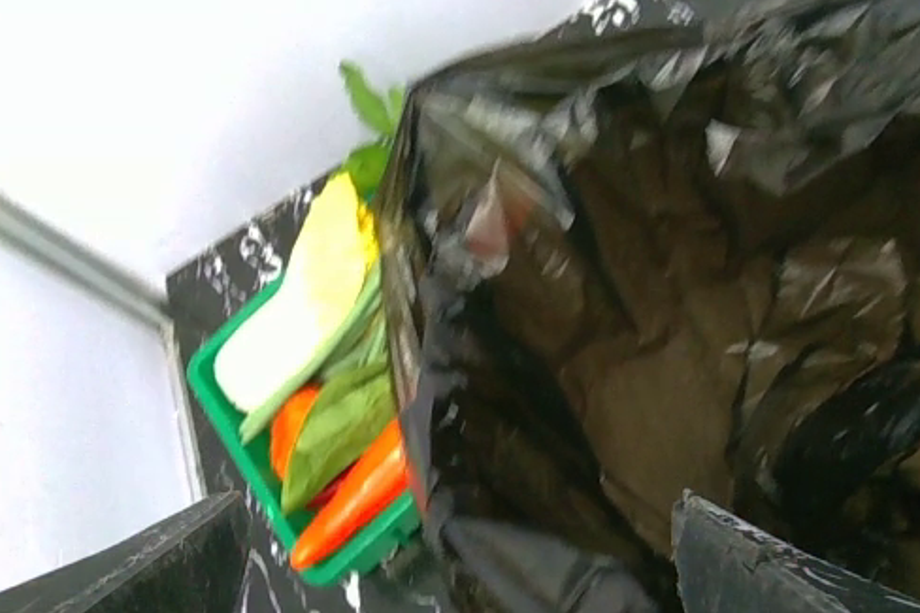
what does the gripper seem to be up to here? handling a black plastic bag
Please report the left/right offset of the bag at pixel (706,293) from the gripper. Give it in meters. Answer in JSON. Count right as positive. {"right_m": 0.116}
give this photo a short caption black plastic bag beside a vegetable basket
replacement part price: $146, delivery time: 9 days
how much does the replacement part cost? the replacement part costs $146.
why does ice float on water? ice floats because it's less dense than liquid water.
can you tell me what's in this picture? a crinkled black plastic bag covers part of a green basket of vegetables on a dark marbled surface, with gripper jaws at the bottom edge.
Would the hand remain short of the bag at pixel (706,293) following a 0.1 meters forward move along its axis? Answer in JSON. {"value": true}
